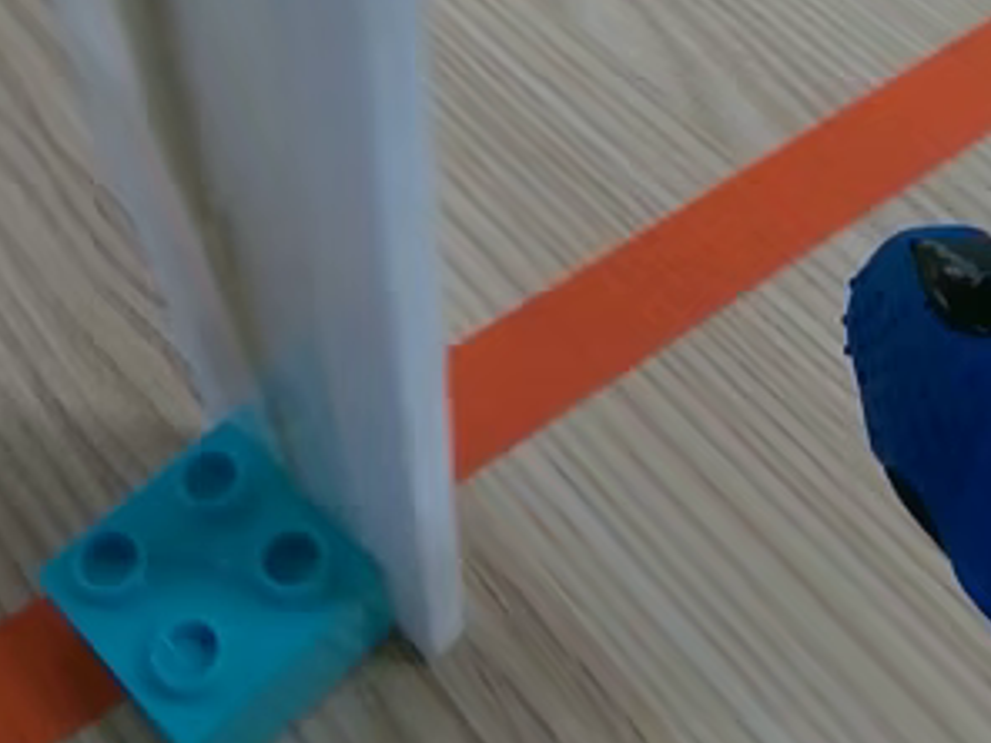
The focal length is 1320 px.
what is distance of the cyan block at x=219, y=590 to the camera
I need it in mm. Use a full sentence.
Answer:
From the lens, the cyan block at x=219, y=590 is about 165 millimetres away.
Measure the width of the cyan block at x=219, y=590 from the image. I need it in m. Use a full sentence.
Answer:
The true width of the cyan block at x=219, y=590 is 0.032 metres.
